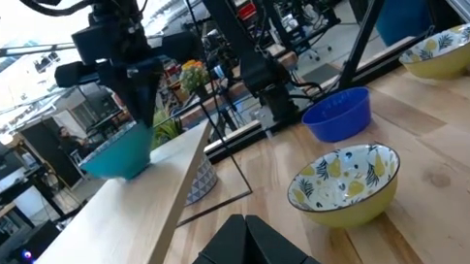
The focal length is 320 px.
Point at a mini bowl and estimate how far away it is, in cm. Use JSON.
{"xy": [341, 190], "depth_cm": 38.2}
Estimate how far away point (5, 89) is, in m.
3.964
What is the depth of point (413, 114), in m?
0.473
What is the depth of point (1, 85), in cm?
393.5
